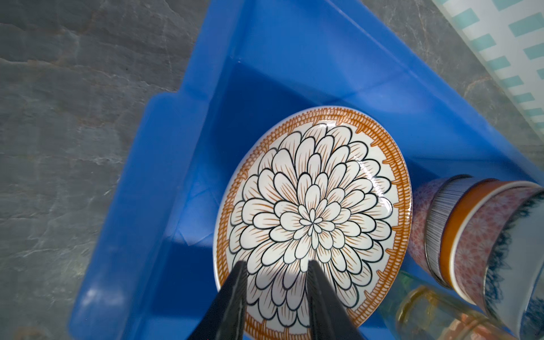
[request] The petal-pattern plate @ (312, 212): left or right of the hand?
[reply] Right, that's it.
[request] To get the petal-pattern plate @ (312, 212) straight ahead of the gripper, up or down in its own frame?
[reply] It's down.
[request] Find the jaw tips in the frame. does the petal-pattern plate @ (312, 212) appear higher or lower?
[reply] In the frame, the petal-pattern plate @ (312, 212) appears higher than the jaw tips.
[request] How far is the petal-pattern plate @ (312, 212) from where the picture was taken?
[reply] It's about 19.5 cm away.
